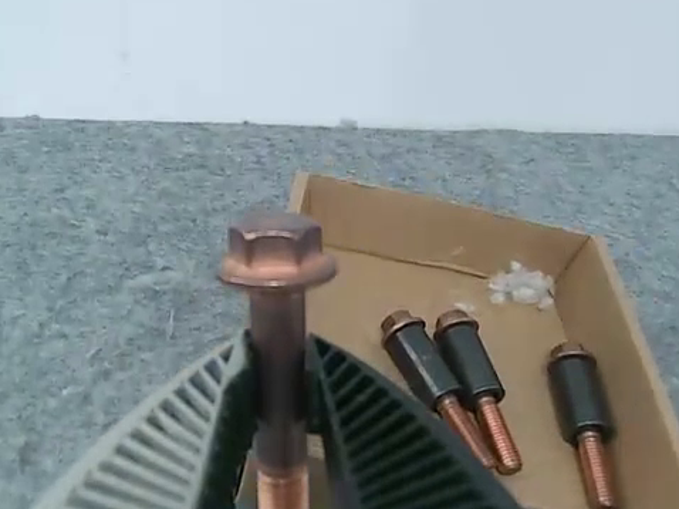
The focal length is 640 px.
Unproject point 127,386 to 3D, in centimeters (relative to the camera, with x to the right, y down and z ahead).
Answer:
(-8.2, 5.1, 24.4)

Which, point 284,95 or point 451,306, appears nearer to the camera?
point 451,306

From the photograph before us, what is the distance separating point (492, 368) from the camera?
0.266m

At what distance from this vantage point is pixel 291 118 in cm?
42.7

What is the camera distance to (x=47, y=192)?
1.067 ft

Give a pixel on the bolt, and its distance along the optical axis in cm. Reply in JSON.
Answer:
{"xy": [277, 277], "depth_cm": 10.6}

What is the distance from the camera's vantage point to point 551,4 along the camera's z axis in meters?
0.426

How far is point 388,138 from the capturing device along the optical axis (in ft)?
1.450

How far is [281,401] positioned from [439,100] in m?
0.369

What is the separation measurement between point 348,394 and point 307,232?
0.028 meters

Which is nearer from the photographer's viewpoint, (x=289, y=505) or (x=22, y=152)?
(x=289, y=505)

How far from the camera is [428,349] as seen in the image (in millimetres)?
264

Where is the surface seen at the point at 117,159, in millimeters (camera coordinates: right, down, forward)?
(-124, -53, 359)

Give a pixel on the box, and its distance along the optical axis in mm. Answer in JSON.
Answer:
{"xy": [449, 219], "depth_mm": 318}

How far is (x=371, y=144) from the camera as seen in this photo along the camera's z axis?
1.412 ft

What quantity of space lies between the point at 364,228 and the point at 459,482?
0.243 meters

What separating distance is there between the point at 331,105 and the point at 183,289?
0.628 ft

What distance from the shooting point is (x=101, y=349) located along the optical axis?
0.256m

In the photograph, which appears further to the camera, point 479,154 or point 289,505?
point 479,154
